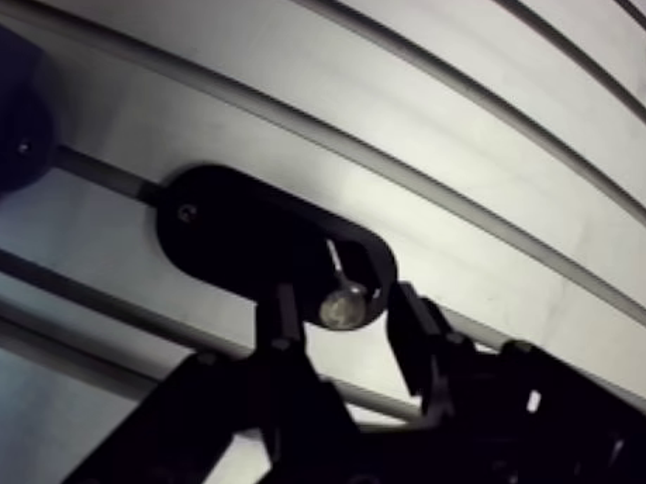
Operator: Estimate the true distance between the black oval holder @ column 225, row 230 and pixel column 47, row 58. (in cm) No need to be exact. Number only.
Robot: 10
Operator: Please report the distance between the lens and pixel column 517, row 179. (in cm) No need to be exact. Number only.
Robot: 25
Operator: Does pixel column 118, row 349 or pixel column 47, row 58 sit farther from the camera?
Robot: pixel column 118, row 349
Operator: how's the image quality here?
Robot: it's a bit blurry, with dark objects against a brighter background.
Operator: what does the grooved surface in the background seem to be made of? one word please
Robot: metal
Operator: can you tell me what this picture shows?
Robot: a dark gripper is reaching toward a black rounded piece with a small shiny round part at one end, mounted on a pale grooved surface.
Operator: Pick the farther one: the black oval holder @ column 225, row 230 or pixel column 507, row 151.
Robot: pixel column 507, row 151
